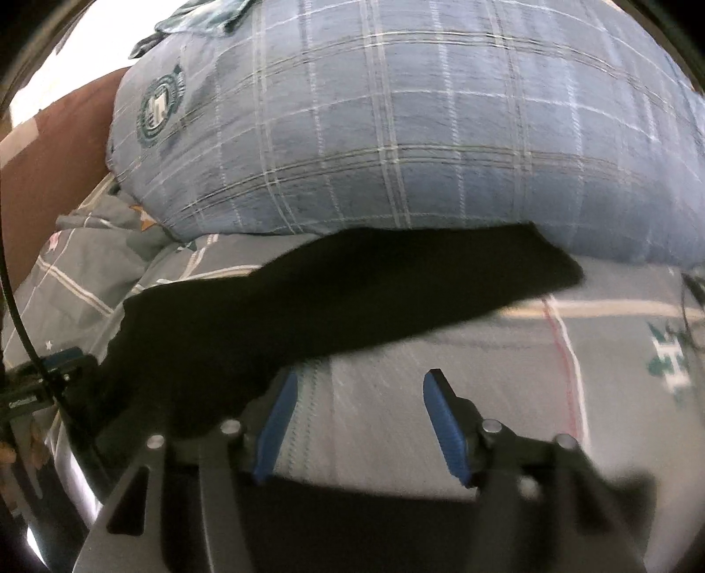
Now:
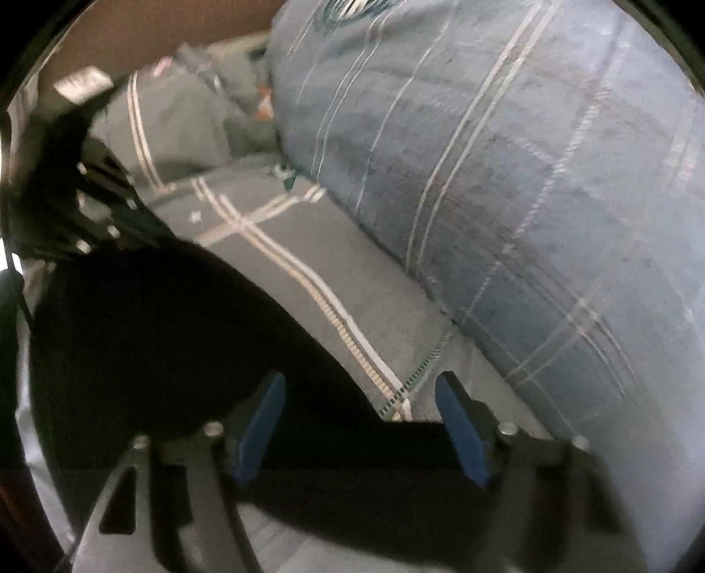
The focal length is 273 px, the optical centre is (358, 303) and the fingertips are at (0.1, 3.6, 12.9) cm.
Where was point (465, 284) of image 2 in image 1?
[324, 204]
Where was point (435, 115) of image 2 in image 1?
[243, 138]
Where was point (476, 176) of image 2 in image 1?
[282, 147]
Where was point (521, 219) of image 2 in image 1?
[318, 144]
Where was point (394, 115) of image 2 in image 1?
[224, 157]
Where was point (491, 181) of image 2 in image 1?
[291, 142]
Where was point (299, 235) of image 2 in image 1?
[222, 260]
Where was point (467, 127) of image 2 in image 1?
[262, 129]
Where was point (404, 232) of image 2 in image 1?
[274, 211]
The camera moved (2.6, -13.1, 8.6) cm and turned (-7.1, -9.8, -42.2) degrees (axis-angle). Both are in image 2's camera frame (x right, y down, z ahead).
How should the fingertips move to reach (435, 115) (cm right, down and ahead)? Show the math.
In image 1: (243, 138)
Lens distortion: too large to triangulate
Estimated depth ≈ 19.7 cm
Right of the camera ≈ 6.9 cm
Down from the camera ≈ -17.0 cm
Offset = (right, down, depth) - fingertips = (6.9, -17.0, 19.7) - (0.1, 3.6, 12.9) = (6.8, -20.6, 6.8) cm
Would closing now pinch that exact spot? no
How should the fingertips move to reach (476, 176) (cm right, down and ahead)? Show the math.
In image 1: (282, 147)
Lens distortion: too large to triangulate
Estimated depth ≈ 19.4 cm
Right of the camera ≈ 9.8 cm
Down from the camera ≈ -10.6 cm
Offset = (right, down, depth) - fingertips = (9.8, -10.6, 19.4) - (0.1, 3.6, 12.9) = (9.7, -14.2, 6.5) cm
Would closing now pinch that exact spot? no
